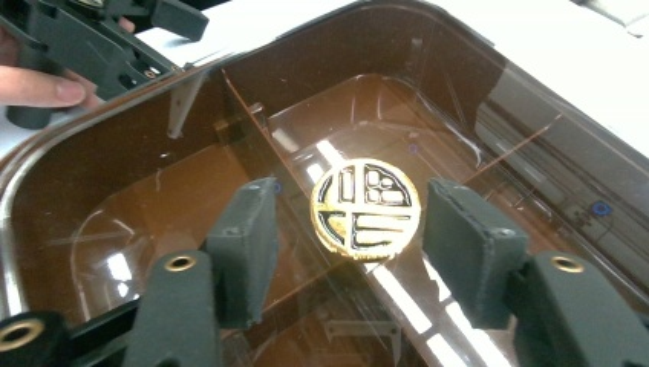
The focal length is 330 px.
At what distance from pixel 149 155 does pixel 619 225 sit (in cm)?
25.3

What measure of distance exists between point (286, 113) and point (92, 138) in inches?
4.55

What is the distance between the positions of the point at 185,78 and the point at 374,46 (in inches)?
4.91

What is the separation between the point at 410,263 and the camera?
17.7 centimetres

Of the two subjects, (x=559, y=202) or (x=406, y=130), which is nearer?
(x=559, y=202)

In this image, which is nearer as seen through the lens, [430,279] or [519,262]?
[519,262]

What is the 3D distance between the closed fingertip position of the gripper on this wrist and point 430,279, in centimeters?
8.7

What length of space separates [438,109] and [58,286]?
238 mm

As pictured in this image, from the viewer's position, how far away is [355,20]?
0.21 m

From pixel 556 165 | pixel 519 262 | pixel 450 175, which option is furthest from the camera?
pixel 450 175

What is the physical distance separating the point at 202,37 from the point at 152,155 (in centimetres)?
14.0

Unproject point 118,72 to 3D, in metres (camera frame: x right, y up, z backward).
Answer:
(-0.116, 0.062, -0.187)

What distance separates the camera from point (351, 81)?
0.24m

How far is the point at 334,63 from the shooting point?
0.744 ft

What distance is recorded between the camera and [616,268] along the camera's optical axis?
6.71 inches

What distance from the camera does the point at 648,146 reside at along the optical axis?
21.8 cm

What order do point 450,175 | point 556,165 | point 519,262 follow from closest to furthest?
point 519,262 → point 556,165 → point 450,175

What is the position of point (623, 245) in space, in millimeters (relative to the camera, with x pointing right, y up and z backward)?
(146, -30, -161)

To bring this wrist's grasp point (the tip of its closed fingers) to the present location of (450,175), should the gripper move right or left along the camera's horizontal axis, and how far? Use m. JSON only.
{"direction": "right", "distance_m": 0.069}

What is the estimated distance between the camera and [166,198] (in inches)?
8.04

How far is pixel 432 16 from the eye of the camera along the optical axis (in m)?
0.19

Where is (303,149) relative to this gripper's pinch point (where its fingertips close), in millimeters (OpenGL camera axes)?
(-22, 29, -107)

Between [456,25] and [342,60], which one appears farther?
[342,60]

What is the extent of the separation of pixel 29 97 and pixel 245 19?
17.7cm

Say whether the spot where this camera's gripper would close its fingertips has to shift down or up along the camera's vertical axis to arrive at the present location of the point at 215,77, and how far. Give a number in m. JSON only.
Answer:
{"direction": "up", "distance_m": 0.067}

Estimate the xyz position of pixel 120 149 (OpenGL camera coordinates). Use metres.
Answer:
(-0.115, 0.019, -0.186)

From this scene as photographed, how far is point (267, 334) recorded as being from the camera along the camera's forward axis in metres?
0.16
